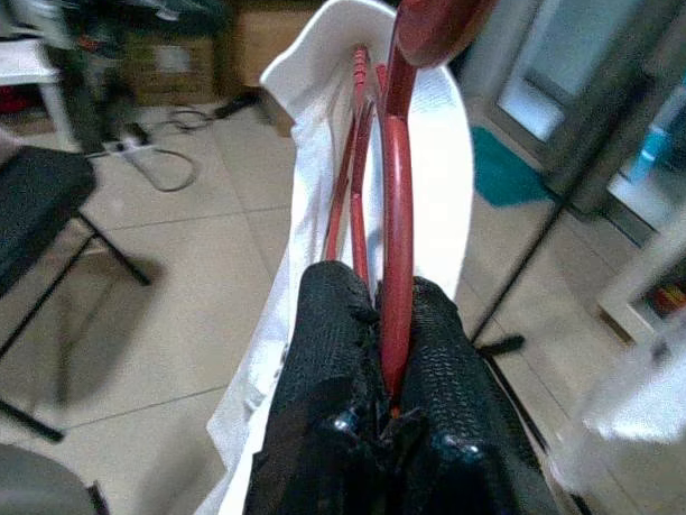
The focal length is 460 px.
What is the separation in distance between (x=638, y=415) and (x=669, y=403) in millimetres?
33

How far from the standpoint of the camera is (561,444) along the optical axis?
69.3 cm

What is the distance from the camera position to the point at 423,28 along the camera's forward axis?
2.40 inches

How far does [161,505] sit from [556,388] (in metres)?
0.93

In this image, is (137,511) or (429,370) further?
(137,511)

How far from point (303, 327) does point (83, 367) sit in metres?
1.08

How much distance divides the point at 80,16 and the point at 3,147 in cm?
76.0

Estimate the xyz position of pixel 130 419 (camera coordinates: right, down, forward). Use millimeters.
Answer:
(-425, 322, 908)

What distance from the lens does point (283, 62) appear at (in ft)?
0.57

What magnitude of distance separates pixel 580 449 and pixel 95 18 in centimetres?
74.5

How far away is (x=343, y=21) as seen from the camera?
0.493ft

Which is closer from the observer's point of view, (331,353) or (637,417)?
(331,353)

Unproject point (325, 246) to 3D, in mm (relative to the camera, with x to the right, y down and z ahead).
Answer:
(-6, -4, 157)

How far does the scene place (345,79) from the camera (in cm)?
16.5

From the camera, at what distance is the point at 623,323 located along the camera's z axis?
1.24 meters

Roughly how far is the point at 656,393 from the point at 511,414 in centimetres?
52.8

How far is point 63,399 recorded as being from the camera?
3.017ft

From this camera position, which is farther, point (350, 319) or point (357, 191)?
point (357, 191)

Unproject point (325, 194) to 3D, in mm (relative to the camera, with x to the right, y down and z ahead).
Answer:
(-6, -23, 165)

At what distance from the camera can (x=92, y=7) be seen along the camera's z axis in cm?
27.7

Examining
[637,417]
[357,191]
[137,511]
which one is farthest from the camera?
[137,511]

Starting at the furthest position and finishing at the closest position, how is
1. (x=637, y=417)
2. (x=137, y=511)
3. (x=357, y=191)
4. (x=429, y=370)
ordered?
(x=137, y=511)
(x=637, y=417)
(x=357, y=191)
(x=429, y=370)

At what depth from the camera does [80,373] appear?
3.159ft
